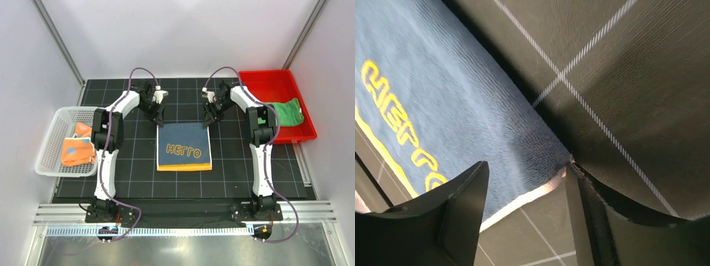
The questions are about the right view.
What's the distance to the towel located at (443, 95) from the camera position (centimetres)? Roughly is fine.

approximately 19 cm

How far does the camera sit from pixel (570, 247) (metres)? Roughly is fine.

approximately 0.19 m

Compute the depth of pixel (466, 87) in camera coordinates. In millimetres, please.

approximately 168 mm

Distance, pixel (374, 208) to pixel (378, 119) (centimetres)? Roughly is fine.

approximately 29 cm

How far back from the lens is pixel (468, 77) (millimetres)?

approximately 162 mm

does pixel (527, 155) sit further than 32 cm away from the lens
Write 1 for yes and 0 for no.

0

